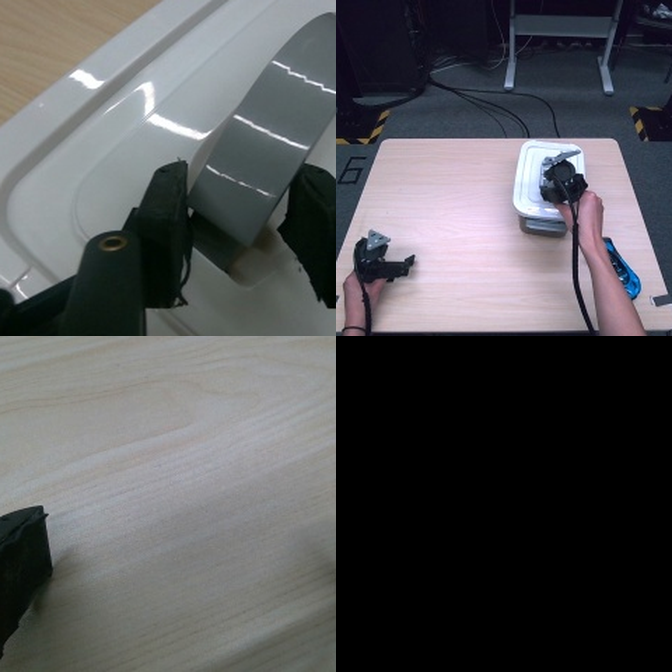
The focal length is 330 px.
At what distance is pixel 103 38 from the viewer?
1.033 feet

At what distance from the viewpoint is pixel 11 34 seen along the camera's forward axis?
12.47 inches

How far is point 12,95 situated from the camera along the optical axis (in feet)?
0.955

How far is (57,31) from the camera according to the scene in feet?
1.043

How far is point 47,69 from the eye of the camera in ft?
0.988

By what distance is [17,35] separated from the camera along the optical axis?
316mm

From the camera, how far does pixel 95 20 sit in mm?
323
